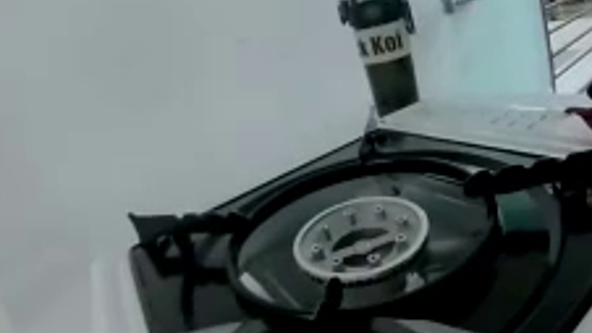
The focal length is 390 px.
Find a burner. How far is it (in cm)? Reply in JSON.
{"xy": [362, 229], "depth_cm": 20.3}
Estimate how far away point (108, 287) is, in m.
0.203
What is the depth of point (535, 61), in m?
1.919
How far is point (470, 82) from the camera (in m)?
1.627
